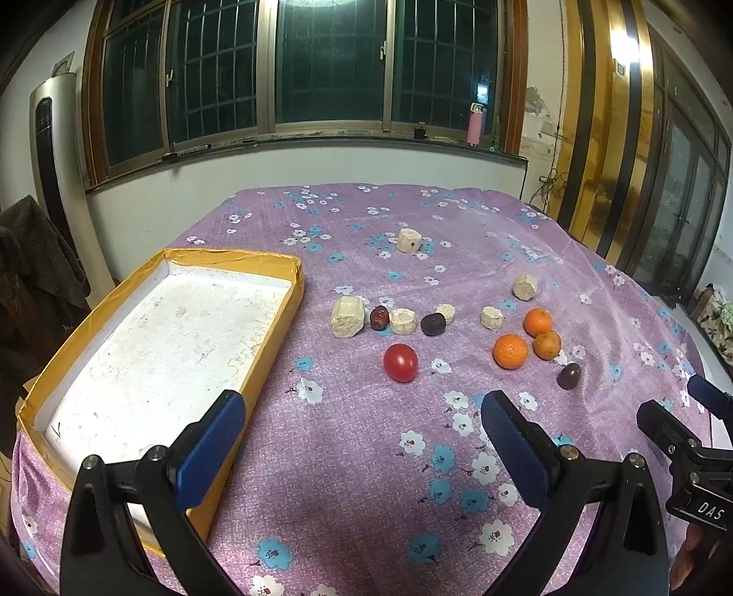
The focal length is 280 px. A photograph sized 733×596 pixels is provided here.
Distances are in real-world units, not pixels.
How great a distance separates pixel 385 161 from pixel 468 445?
1309 millimetres

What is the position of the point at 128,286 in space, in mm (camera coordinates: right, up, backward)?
(-290, 29, -259)

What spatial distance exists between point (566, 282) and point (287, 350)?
406 mm

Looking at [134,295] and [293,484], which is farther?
[134,295]

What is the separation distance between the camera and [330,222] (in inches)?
19.67

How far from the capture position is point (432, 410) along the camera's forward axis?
0.675 feet

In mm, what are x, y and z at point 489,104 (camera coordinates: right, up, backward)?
(661, 1084, -1089)

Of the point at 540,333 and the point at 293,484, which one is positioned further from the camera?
the point at 540,333

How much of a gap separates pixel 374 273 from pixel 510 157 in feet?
4.262

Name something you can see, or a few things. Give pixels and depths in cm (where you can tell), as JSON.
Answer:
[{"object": "white floor", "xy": [217, 330], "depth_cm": 26.3}, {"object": "red tomato", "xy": [400, 362], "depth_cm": 21.9}, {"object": "dark chair", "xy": [28, 284]}, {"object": "dark plum", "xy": [569, 376], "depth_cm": 21.1}]

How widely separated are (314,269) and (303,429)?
8.87 inches

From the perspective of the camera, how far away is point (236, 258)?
1.058 feet

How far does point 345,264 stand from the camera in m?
0.375

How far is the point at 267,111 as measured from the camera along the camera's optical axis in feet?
3.649

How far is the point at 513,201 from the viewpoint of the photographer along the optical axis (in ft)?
2.120

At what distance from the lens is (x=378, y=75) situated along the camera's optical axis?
1.033 meters

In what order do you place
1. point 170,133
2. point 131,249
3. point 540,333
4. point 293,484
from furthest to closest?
point 131,249 > point 170,133 > point 540,333 > point 293,484

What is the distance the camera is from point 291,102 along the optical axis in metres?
1.121
